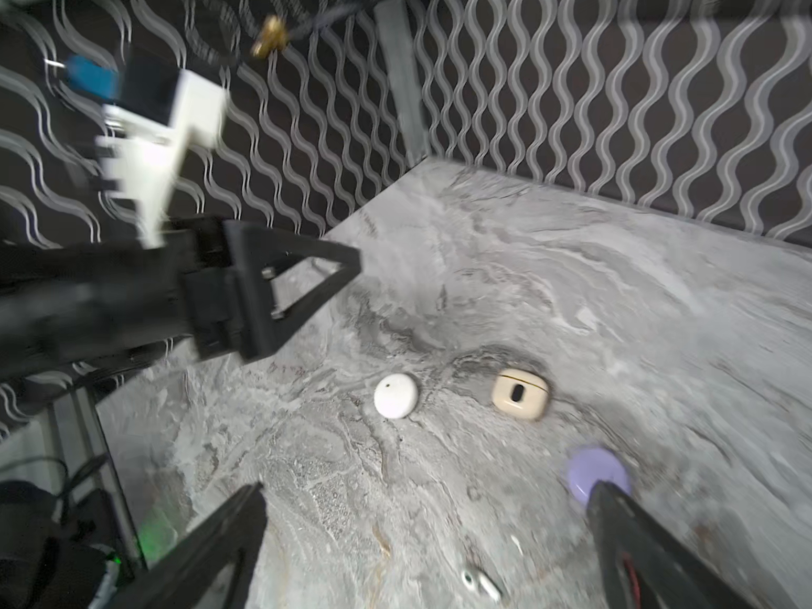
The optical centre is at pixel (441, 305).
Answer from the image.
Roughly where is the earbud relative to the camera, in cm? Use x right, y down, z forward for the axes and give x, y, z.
(4.0, 20.7, 27.7)
